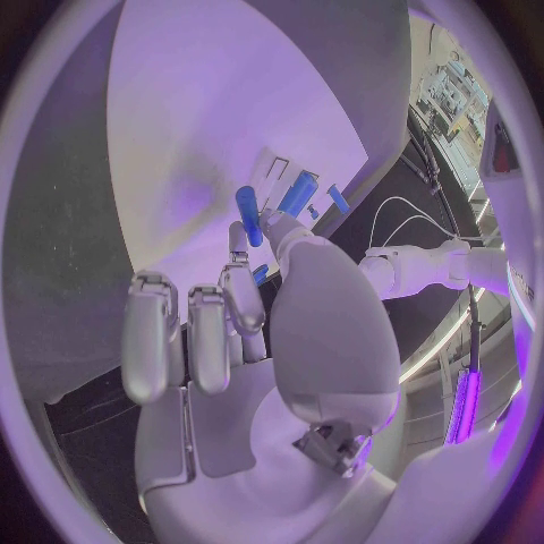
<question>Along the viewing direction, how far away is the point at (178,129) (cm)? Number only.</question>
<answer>6.3</answer>
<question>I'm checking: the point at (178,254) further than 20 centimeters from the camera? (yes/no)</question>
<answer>no</answer>
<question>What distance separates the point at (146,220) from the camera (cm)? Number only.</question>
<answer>8.9</answer>
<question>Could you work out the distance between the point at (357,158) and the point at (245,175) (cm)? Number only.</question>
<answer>23.6</answer>
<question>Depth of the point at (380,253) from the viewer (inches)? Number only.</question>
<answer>13.3</answer>
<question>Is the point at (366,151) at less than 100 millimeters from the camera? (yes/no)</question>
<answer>no</answer>
